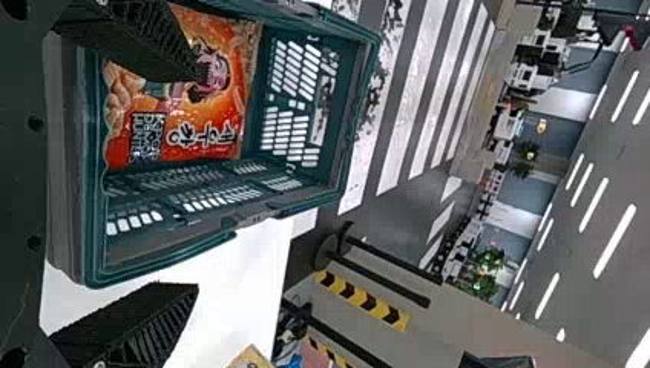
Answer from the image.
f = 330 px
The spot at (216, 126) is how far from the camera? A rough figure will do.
~0.4 m
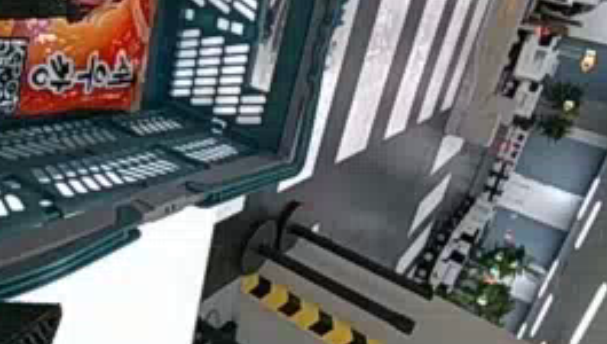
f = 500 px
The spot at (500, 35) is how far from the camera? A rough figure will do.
~6.6 m
